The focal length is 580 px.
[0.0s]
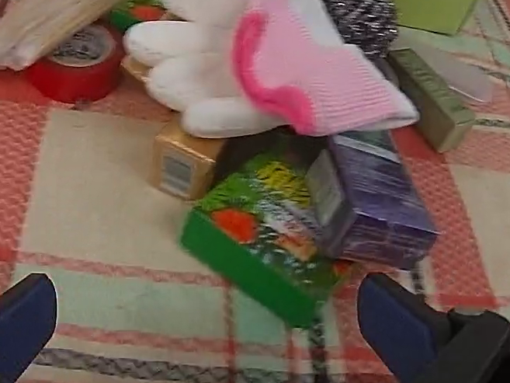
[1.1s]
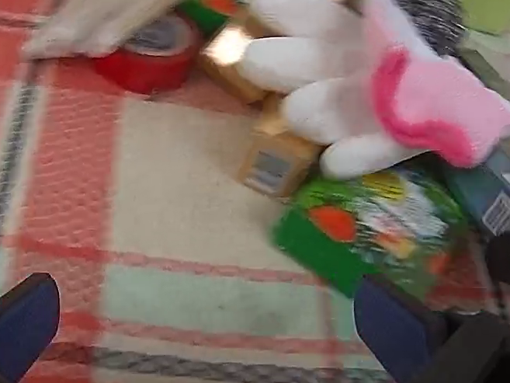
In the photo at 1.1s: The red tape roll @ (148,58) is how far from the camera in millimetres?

247mm

